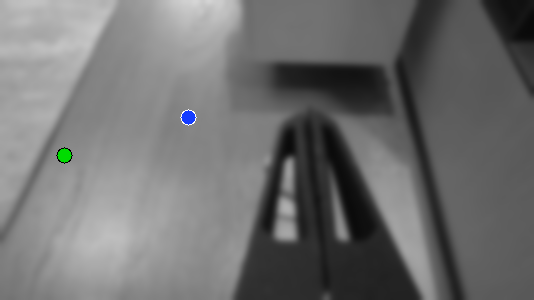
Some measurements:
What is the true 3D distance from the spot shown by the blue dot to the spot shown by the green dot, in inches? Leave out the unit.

12.0

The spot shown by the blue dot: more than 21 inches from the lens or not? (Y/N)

Y

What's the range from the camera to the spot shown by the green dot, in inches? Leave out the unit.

35.0

